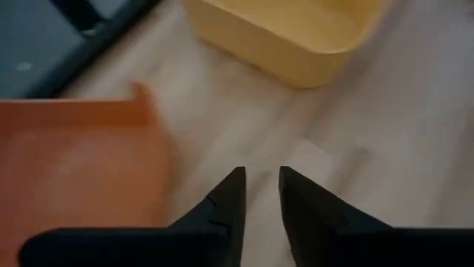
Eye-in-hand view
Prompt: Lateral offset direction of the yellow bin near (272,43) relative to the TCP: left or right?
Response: That's right.

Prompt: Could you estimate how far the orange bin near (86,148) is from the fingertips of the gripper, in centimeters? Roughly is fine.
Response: The orange bin near (86,148) is 23cm away.

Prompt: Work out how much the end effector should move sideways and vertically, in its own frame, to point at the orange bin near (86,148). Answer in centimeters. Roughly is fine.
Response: It's 18cm left and 5cm down in the gripper's frame.

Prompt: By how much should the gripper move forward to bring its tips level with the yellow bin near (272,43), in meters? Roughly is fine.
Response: Estimated 0.13m.

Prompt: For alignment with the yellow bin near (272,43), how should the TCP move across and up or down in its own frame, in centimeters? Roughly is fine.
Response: Move the gripper 2cm right and 6cm up.

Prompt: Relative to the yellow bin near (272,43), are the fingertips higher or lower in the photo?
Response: In the photo, the fingertips appear lower than the yellow bin near (272,43).

